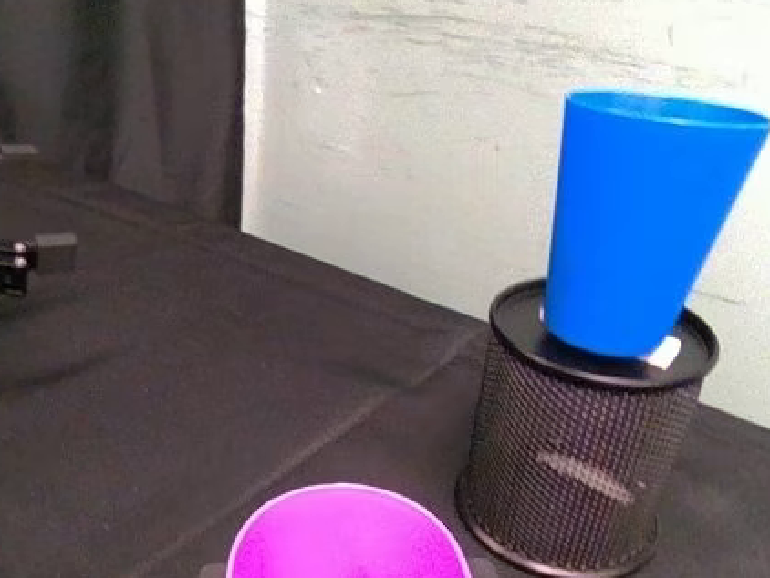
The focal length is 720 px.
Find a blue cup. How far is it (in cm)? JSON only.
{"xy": [652, 172], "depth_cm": 21.1}
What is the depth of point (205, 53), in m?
0.87
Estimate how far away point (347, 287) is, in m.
0.54
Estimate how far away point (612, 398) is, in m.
0.25
